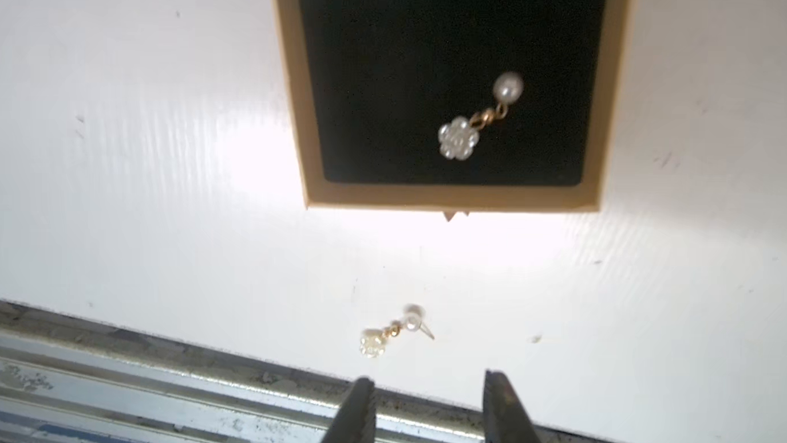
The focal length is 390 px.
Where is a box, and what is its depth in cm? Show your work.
Position in the image: (401, 38)
Endpoints: (289, 98), (616, 80)
Span in pixels = √((616 - 289)² + (98 - 80)²) = 327 px
True span ≈ 9.6 cm
Depth = focal length × true span / span in pixels = 390 × 9.6 / 327 = 11.4 cm
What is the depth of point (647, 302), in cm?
16.0
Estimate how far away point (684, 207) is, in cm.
14.3
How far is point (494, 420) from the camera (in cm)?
8.2
